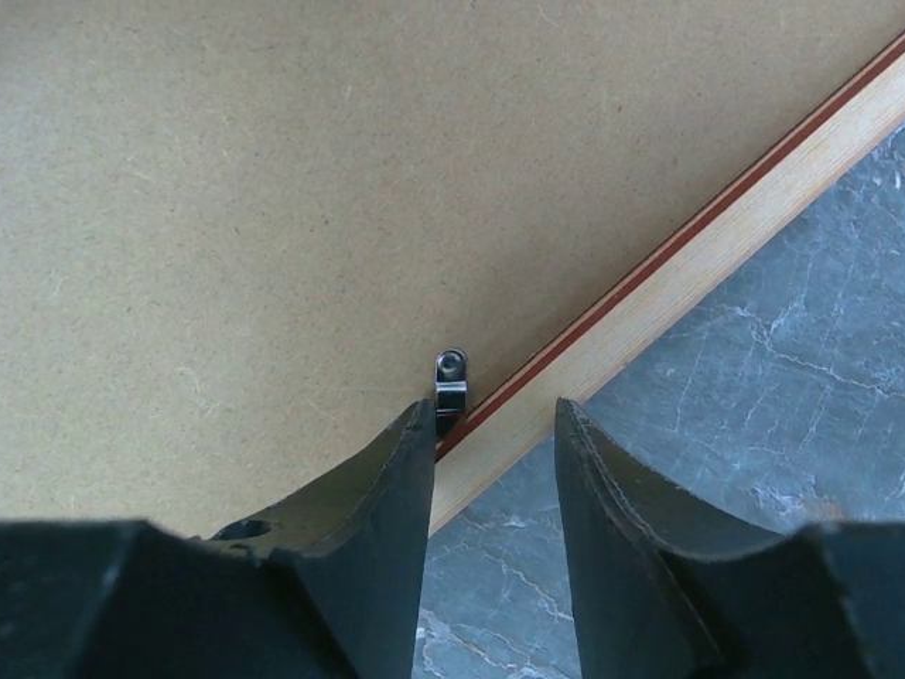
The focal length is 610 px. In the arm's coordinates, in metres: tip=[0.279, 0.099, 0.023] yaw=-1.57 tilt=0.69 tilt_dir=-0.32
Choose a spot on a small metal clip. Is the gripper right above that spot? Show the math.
Small metal clip: at (450, 361)
Spot straight below the gripper: (482, 395)
Gap right in the image ~ -0.008 m
Gap up in the image ~ 0.009 m
Image right, in the arm's axes = (cos(yaw), sin(yaw)) = (cos(-1.57), sin(-1.57)) = (0.001, -1.000)
Image up, in the arm's axes = (-sin(yaw), cos(yaw)) = (1.000, 0.001)
Move = gap right * image right + gap up * image up = -0.008 * (0.001, -1.000) + 0.009 * (1.000, 0.001) = (0.009, 0.008) m
Goal = tip + move = (0.279, 0.099) + (0.009, 0.008) = (0.288, 0.107) m
Length of the move = sqrt(0.009**2 + 0.008**2) = 0.012 m
Lined up (within 0.02 m)? 0.012 < 0.02, so yes
